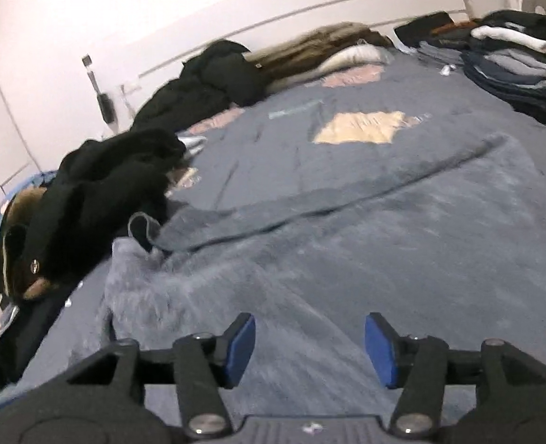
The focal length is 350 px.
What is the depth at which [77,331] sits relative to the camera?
46.4cm

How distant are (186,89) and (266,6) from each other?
577mm

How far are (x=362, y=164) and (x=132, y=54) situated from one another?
165.6 centimetres

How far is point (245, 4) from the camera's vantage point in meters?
1.476

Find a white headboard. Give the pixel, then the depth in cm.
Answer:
[315, 0], 142.9 cm

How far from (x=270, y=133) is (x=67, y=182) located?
0.531 meters

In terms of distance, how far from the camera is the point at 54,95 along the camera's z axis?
73.33 inches

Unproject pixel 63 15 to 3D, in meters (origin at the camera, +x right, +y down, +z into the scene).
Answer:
(-1.304, -1.243, 1.571)

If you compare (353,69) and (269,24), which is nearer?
(353,69)

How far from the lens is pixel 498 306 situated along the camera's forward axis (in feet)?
0.845

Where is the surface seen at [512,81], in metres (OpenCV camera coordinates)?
(0.511, -0.316, 0.590)

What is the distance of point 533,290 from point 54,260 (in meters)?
0.746

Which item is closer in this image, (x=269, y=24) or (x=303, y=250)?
(x=303, y=250)

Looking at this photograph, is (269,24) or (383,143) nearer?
(383,143)

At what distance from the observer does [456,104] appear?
0.697 metres

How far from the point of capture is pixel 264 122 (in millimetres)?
1035

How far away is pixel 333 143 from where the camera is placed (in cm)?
73.7

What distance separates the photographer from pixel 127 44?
1659 millimetres
